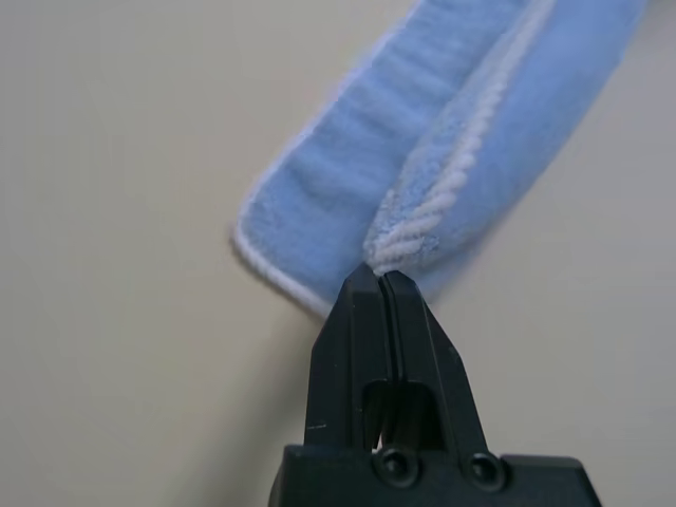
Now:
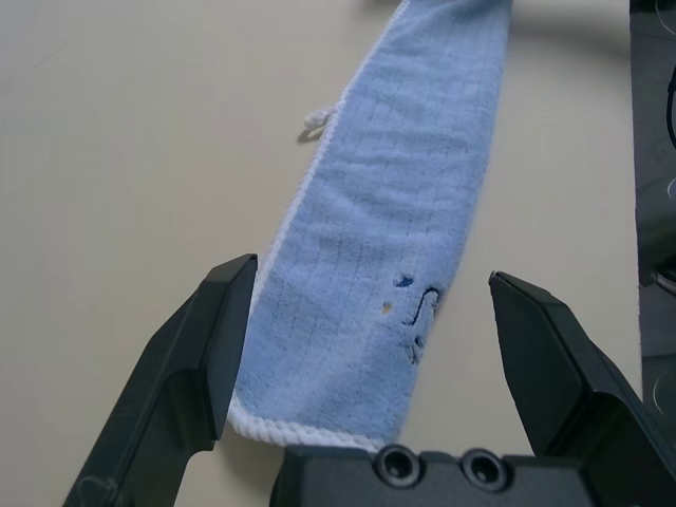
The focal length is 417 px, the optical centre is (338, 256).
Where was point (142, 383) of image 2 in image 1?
on the gripper
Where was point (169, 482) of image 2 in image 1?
on the gripper
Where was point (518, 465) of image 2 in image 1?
on the gripper
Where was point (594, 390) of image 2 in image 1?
on the gripper
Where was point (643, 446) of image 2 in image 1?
on the gripper
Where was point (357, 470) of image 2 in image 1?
on the gripper
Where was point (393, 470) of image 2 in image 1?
on the gripper
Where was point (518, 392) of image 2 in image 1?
on the gripper
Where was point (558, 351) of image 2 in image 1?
on the gripper
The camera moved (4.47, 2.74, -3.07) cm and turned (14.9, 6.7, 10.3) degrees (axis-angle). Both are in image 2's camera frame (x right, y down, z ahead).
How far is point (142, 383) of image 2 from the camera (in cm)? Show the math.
Same point in image 1: it moves with the camera, so can't triangulate
Depth by eye ≈ 7.3 cm
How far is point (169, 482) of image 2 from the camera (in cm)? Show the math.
Same point in image 1: it moves with the camera, so can't triangulate
Depth by eye ≈ 7.7 cm
